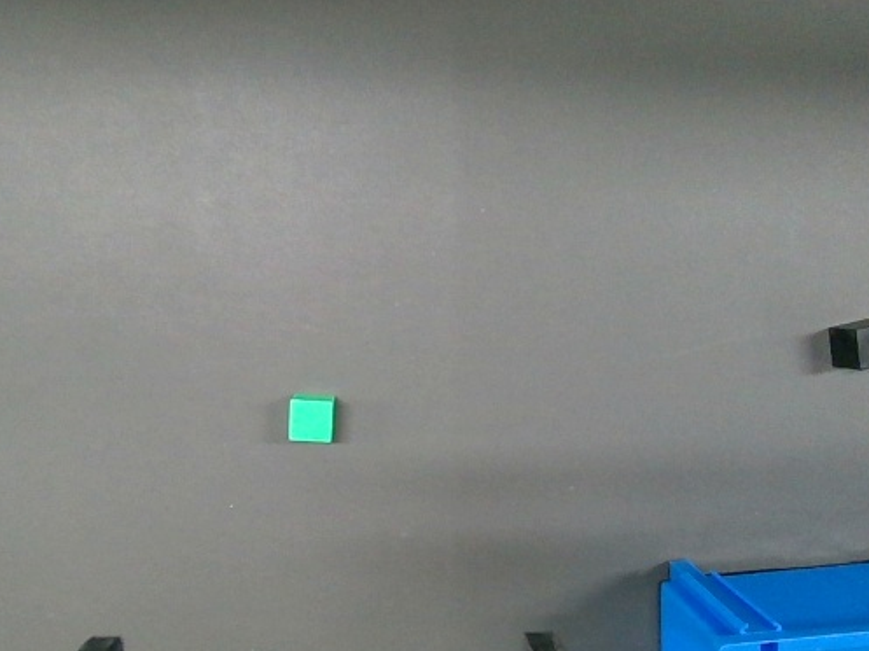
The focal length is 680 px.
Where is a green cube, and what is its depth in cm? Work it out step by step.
Pixel: (312, 408)
Endpoints: (312, 394), (312, 441)
Size in the image = 441 - 394 = 47 px
True size ≈ 4.0 cm
Depth = focal length * true size / size in the image = 680 * 4.0 / 47 = 57.9 cm
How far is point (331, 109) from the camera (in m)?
0.556
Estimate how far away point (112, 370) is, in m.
0.596
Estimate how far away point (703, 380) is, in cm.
59.4
